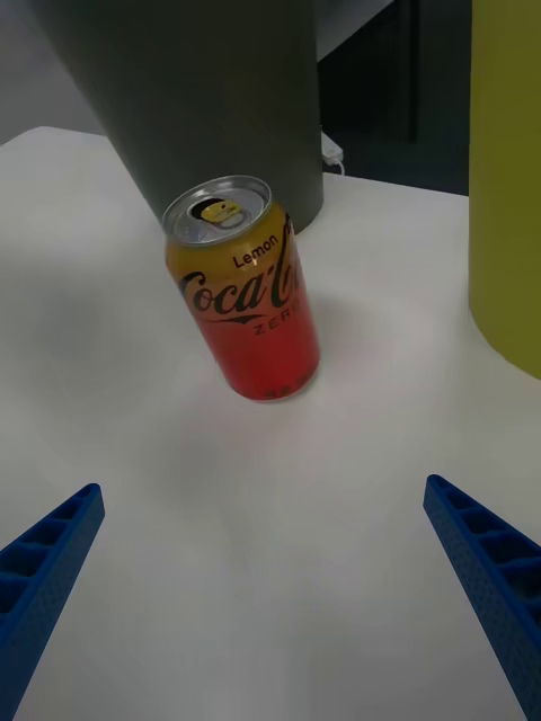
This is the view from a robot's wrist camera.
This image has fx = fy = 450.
Q1. Along the viewing direction, how far away is the spot at x=515, y=459 in cm? Return JSON.
A1. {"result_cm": 23.4}

Q2. Depth of the can near x=242, y=290 from the viewer in cm? Return JSON.
A2. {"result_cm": 21.5}

Q3. Does the spot at x=508, y=239 appear closer to the camera than the spot at x=158, y=43 in this picture? Return JSON.
A3. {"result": true}

